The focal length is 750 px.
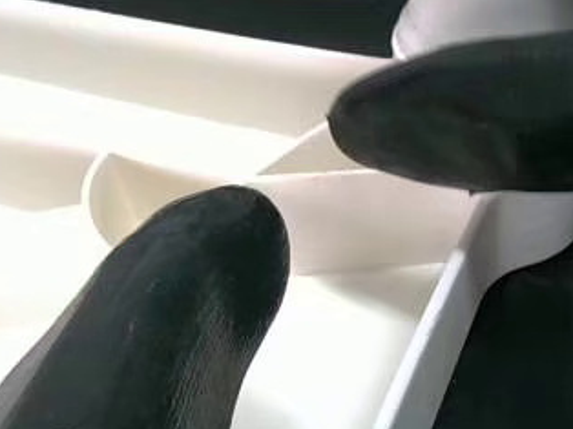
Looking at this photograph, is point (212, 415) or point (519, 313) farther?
point (519, 313)

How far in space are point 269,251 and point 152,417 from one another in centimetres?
3.5

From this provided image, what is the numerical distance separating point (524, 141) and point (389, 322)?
69mm

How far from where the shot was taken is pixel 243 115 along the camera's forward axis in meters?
0.219

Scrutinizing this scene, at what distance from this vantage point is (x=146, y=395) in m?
0.064

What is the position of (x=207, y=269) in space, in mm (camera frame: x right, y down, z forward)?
(-8, 6, 80)

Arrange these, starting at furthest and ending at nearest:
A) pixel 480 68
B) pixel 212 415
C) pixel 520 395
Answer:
1. pixel 520 395
2. pixel 480 68
3. pixel 212 415

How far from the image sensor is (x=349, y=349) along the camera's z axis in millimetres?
167

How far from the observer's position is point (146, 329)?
0.068m

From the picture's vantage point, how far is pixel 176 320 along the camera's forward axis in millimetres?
71

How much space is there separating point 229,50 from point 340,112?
3.30 inches

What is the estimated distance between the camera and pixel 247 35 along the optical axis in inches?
10.87

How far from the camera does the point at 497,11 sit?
138 mm

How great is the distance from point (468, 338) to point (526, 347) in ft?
0.046

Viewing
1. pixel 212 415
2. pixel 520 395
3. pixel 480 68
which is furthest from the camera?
pixel 520 395

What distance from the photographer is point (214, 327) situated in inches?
3.04

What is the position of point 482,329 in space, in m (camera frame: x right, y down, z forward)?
(0.048, 0.028, 0.176)

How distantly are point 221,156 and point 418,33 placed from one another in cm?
7.8

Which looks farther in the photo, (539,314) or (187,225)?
(539,314)

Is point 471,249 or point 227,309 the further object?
point 471,249

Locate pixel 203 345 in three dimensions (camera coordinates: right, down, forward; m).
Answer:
(-0.008, 0.013, 0.074)

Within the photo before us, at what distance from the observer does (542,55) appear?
11.1 centimetres
